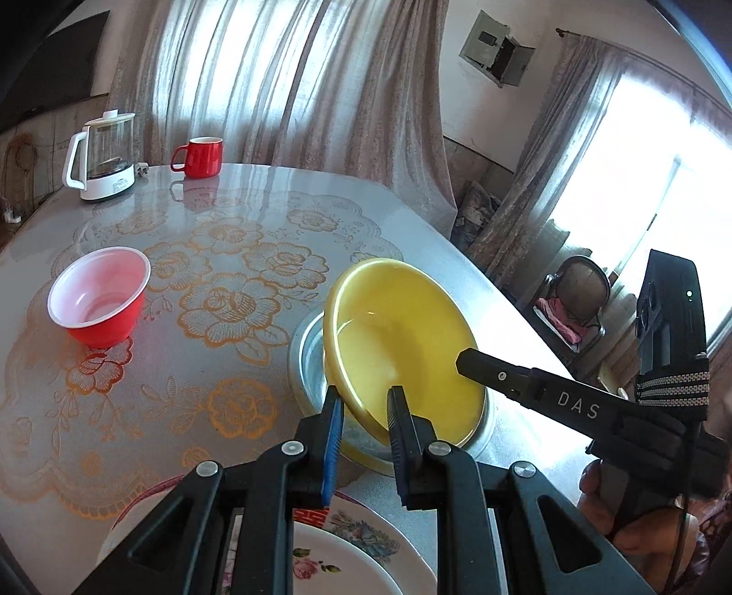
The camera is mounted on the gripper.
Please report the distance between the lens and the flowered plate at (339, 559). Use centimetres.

11.7

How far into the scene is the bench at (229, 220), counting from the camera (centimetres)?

39.4

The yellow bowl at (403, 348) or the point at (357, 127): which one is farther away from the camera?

point at (357, 127)

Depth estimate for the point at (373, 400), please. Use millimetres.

152

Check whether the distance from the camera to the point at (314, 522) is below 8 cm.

No

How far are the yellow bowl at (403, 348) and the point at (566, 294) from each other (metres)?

2.111

